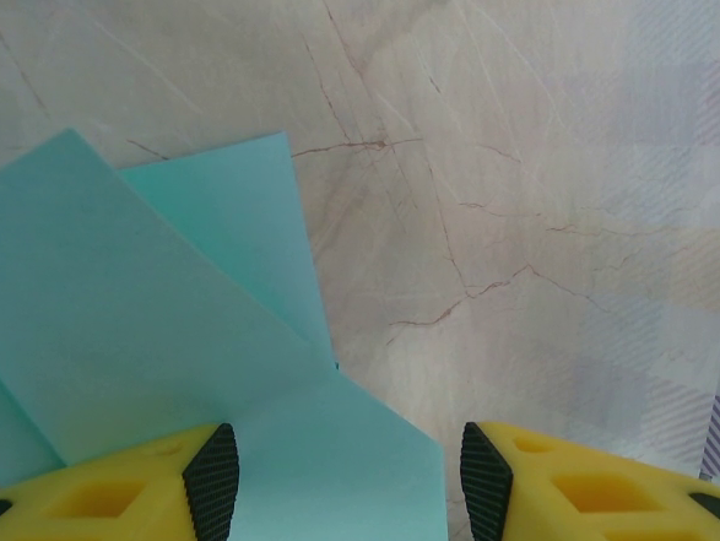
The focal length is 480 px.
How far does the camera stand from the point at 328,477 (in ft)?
0.362

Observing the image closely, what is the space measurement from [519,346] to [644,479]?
10.7 cm

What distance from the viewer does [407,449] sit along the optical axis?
0.129 meters

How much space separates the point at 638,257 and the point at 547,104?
128 mm

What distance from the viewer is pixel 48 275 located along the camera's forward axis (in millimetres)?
67

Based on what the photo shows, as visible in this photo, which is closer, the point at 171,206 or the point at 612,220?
the point at 171,206

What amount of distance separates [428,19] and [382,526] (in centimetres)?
12.8

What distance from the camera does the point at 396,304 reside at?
0.122m

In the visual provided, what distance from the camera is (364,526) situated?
0.404ft

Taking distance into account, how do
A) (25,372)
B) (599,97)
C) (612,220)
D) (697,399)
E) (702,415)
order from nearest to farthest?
(25,372)
(599,97)
(612,220)
(697,399)
(702,415)

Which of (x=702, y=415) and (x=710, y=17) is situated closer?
(x=710, y=17)

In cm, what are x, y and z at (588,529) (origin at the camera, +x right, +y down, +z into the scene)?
(2.6, 3.0, 5.7)

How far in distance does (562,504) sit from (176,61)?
8.5 centimetres

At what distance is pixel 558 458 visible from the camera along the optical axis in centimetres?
7.4

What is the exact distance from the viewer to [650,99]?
221mm

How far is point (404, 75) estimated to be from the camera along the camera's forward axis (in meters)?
0.110

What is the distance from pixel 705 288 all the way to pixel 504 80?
319 mm

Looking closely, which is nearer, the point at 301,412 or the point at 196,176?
the point at 196,176

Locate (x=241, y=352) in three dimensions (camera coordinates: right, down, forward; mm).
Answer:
(-22, 15, 89)

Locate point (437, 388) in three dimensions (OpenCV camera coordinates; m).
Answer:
(0.022, 0.034, 0.141)

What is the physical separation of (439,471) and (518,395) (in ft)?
0.171

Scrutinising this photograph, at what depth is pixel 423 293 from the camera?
0.129 meters

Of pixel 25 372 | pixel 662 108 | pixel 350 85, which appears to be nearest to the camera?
pixel 25 372
